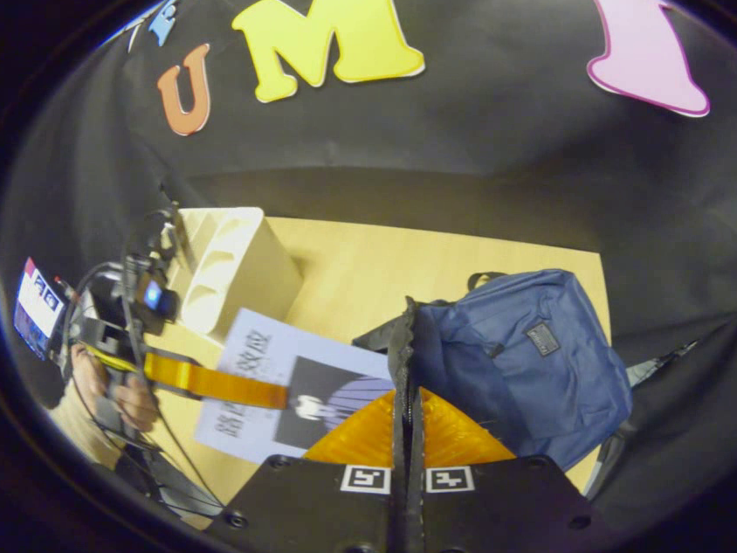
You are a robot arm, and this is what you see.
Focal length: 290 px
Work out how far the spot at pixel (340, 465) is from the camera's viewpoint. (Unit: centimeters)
6.9 centimeters
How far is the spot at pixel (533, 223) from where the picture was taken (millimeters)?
429 millimeters
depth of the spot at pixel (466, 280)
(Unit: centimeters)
48.6 centimeters
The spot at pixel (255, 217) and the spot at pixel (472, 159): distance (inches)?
14.2 inches
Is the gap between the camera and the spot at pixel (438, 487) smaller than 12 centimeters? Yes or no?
yes
